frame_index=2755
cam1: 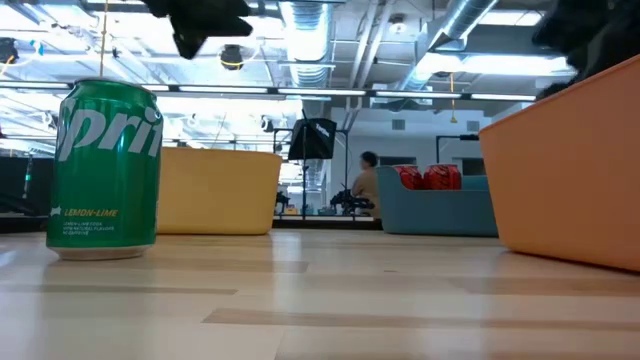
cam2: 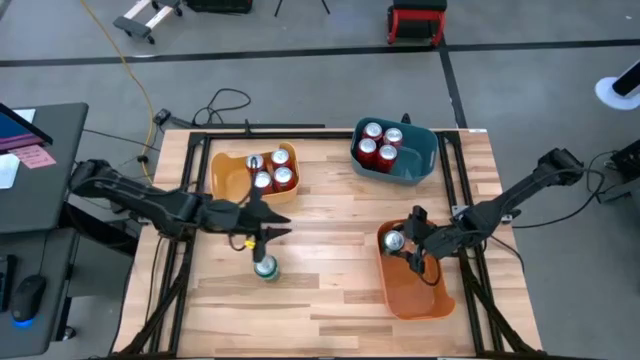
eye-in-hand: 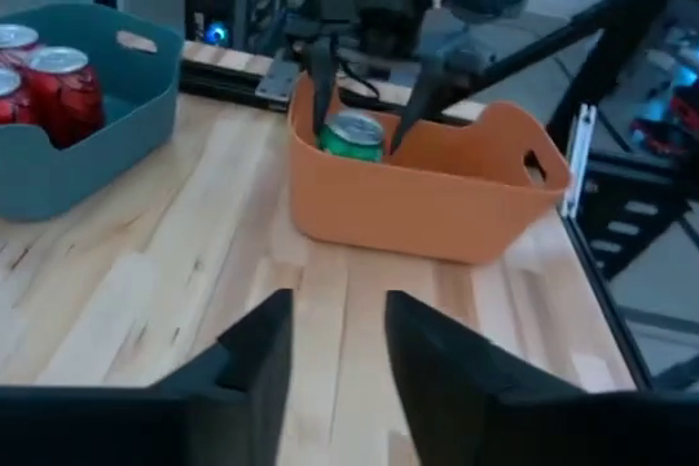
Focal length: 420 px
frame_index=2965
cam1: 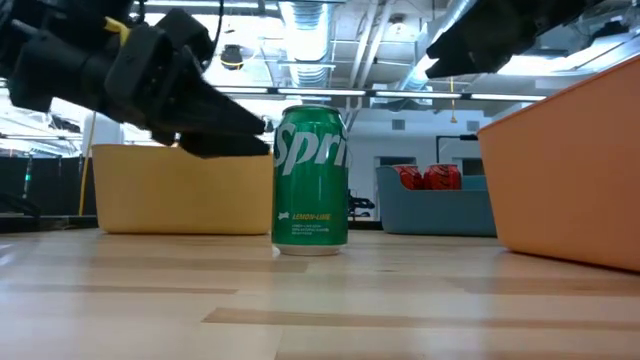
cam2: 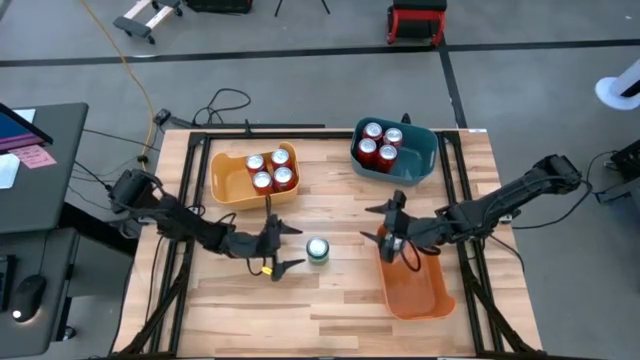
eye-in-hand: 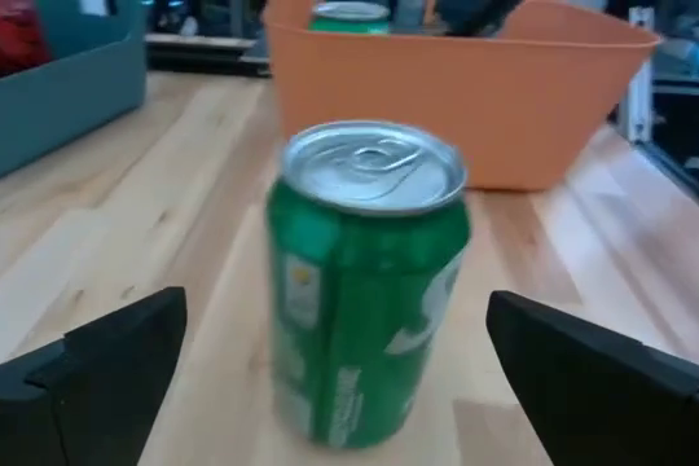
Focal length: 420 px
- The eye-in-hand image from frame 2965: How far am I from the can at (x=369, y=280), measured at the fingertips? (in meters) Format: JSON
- {"value_m": 0.015}
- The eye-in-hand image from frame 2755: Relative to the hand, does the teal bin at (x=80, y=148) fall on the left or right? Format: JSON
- {"value": "left"}
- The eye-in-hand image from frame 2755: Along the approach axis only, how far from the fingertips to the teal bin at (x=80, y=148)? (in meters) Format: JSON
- {"value_m": 0.306}
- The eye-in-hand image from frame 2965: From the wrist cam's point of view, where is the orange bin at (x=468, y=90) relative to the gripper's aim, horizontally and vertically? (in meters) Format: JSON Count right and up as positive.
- {"right_m": 0.107, "up_m": 0.053}
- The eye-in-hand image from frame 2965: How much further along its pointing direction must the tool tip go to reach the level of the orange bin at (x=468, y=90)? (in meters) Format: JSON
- {"value_m": 0.219}
